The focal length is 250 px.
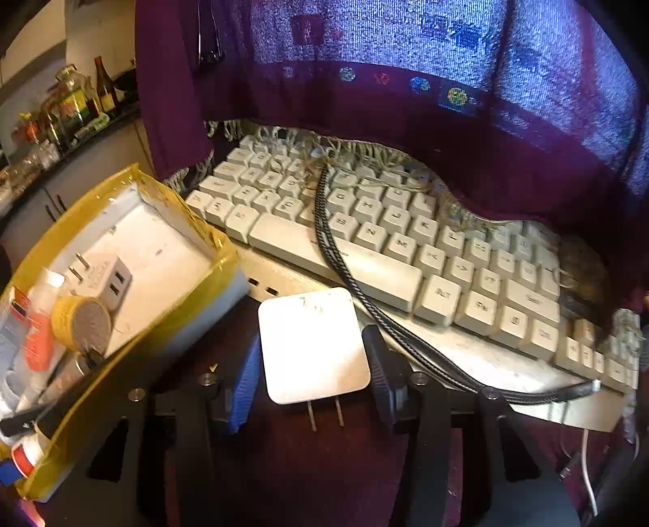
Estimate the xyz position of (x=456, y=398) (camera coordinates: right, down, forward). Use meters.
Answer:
(0.050, 0.046, 0.068)

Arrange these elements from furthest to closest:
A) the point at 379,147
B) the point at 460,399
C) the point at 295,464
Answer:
the point at 379,147, the point at 295,464, the point at 460,399

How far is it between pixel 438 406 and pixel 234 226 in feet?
0.486

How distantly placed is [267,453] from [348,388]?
5.3cm

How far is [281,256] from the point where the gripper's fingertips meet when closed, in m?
0.051

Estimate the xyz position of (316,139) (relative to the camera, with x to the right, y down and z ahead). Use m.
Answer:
(0.003, -0.094, 0.167)

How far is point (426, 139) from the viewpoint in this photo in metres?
0.129

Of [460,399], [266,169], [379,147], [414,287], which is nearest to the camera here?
[460,399]

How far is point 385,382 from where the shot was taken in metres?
0.076

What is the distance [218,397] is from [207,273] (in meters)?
0.063

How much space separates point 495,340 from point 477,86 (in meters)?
0.141

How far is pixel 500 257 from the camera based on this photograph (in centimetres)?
11.9

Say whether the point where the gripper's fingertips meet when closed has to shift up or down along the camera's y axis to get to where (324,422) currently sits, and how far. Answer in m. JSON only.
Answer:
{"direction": "down", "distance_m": 0.037}

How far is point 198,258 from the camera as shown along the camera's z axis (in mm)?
164

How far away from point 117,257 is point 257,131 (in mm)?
154

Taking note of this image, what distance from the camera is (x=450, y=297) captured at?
113mm

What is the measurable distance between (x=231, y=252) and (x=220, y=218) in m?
0.052

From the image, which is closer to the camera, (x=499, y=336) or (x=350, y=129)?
(x=499, y=336)

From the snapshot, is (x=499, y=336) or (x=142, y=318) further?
(x=142, y=318)

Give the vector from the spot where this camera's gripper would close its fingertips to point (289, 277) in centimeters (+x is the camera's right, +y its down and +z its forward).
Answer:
(-1.5, -3.0, 2.1)

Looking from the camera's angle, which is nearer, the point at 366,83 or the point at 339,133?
the point at 366,83

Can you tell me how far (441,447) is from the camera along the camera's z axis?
0.149 feet

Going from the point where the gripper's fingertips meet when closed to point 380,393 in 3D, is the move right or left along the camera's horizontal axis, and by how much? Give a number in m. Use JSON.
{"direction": "right", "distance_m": 0.024}

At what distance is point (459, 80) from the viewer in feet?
0.293

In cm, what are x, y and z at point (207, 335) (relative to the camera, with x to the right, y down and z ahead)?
(-6.2, 4.0, 13.4)

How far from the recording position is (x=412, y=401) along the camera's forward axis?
68 millimetres

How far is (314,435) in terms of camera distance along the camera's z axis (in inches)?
3.89
